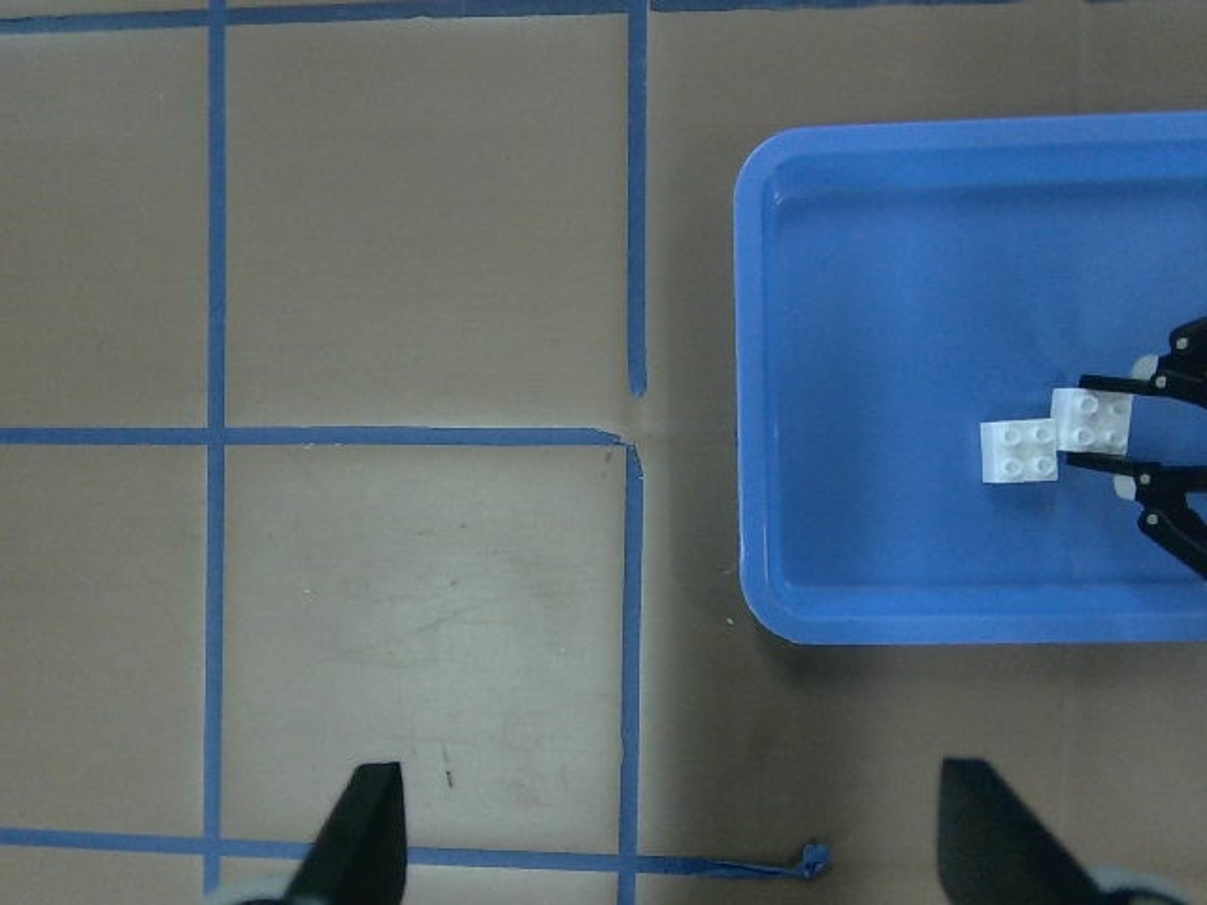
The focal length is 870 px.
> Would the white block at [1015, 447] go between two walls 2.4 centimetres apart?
nope
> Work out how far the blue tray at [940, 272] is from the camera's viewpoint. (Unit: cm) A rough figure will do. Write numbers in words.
forty-eight centimetres
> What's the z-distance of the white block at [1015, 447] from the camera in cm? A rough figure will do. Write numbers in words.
forty-six centimetres
